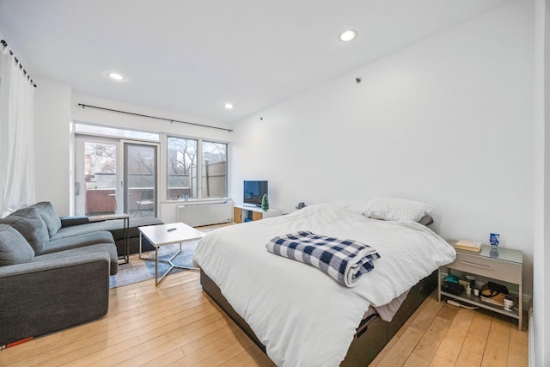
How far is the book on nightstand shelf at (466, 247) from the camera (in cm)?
192.5
